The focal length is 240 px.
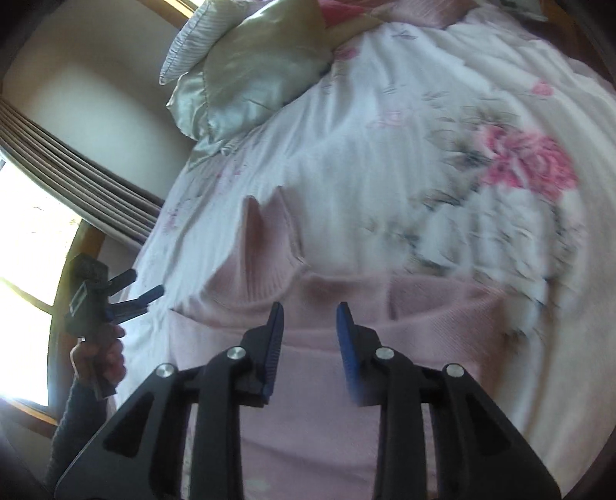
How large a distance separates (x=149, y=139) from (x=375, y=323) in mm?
1944

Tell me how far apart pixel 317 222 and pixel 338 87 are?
34.6 centimetres

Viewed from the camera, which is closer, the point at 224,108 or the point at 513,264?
the point at 513,264

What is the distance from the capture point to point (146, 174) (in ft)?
4.255

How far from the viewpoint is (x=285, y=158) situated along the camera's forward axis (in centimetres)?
36.6

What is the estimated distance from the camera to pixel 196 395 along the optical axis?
0.060 m

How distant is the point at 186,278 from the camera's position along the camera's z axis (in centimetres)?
43.4

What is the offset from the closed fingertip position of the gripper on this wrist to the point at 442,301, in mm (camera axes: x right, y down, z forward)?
(97, 0, 24)

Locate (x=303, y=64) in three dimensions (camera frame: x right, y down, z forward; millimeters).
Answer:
(-15, -484, 470)

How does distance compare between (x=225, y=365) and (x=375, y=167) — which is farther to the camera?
(x=375, y=167)

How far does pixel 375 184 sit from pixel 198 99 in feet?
2.518

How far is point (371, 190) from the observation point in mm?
242

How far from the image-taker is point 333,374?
18.1 centimetres

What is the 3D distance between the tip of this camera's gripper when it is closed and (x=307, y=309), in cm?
9.4

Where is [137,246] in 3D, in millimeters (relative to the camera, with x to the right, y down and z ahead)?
(-1000, -32, 1115)

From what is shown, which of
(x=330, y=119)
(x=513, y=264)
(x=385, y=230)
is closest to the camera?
(x=513, y=264)

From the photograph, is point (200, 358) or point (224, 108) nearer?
point (200, 358)

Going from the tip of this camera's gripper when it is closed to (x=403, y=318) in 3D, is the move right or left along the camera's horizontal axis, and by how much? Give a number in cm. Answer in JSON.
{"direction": "right", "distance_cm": 7.1}

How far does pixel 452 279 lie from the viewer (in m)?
0.155

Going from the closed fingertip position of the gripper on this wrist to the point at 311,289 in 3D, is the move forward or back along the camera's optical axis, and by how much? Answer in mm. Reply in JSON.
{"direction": "forward", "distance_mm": 95}

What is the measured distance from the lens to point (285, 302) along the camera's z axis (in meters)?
0.239

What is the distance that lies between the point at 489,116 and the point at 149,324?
73.2 cm

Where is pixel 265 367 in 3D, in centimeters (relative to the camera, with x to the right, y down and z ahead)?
(-1.5, 4.0, 7.5)

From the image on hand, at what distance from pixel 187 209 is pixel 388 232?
0.615 meters

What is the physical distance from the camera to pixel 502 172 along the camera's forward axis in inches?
6.07

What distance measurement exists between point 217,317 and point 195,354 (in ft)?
0.274

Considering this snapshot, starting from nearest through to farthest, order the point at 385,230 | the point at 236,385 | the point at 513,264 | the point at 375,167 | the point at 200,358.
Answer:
the point at 236,385 < the point at 513,264 < the point at 385,230 < the point at 375,167 < the point at 200,358
